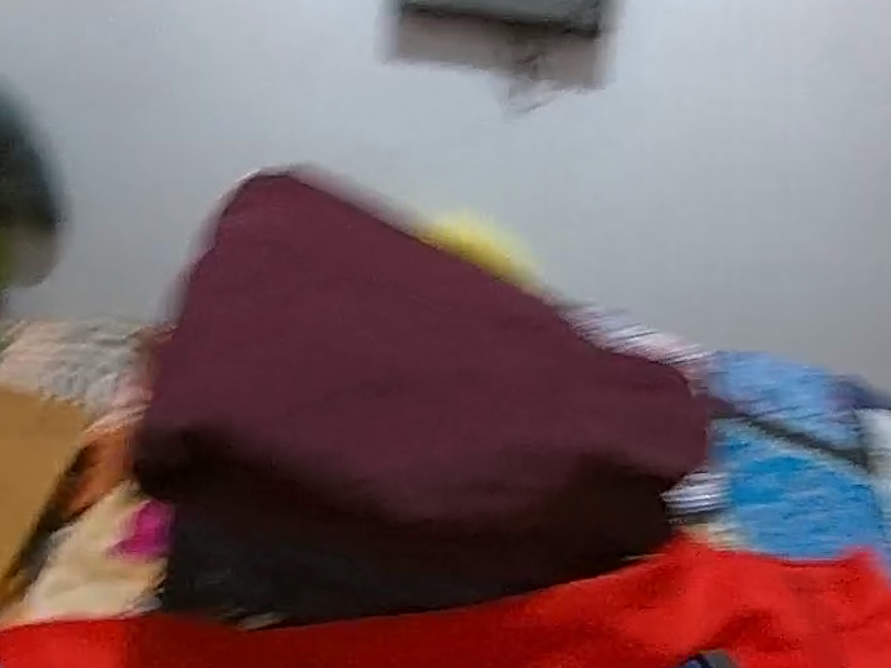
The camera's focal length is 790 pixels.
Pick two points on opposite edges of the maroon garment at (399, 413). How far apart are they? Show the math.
Physical size ≈ 26.0 cm
Endpoints: (181, 313), (667, 537)
Size in pixels = √((667 − 181)² + (537 − 313)²) = 535 px
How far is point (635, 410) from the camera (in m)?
0.359
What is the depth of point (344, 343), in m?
0.359
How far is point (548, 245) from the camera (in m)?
1.480
